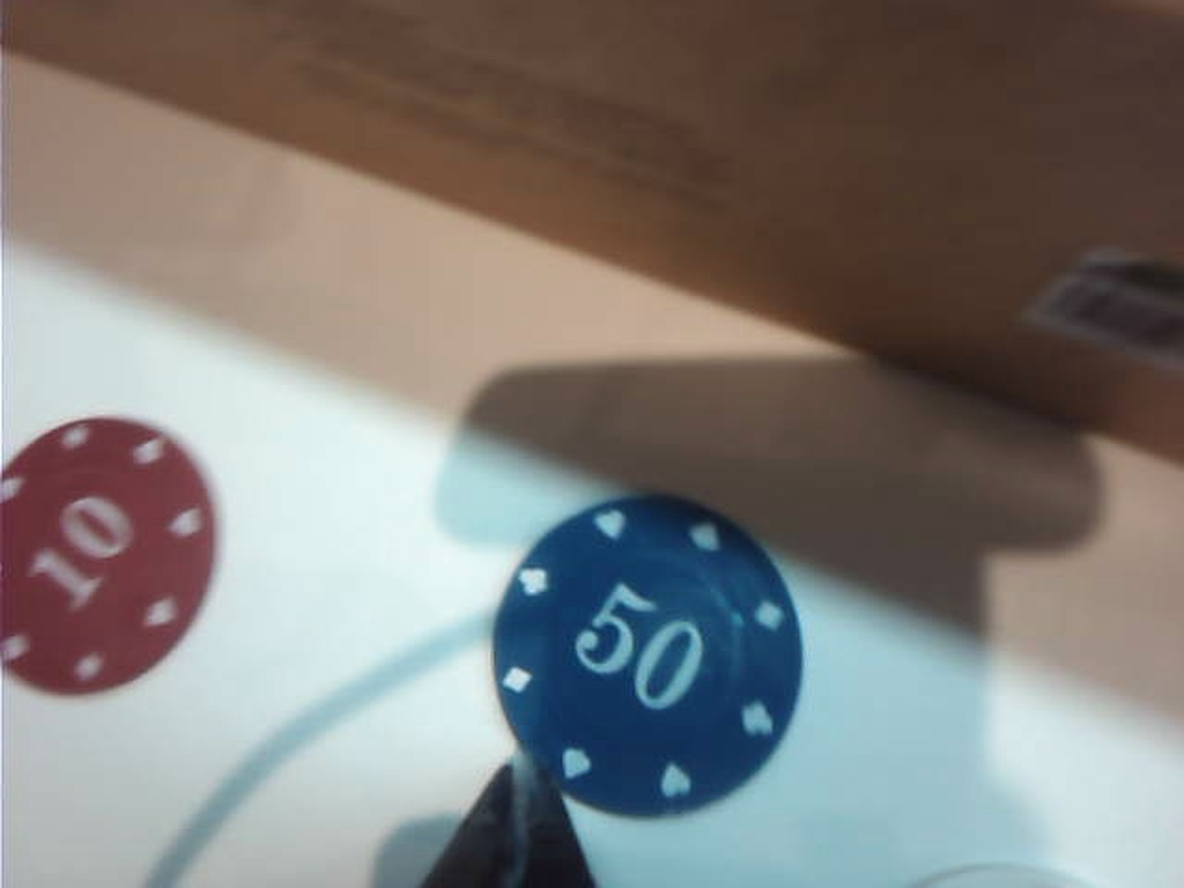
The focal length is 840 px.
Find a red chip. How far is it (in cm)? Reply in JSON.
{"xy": [108, 513], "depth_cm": 12.1}
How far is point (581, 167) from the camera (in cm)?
9.4
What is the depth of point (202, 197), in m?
0.13
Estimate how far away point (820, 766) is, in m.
0.10
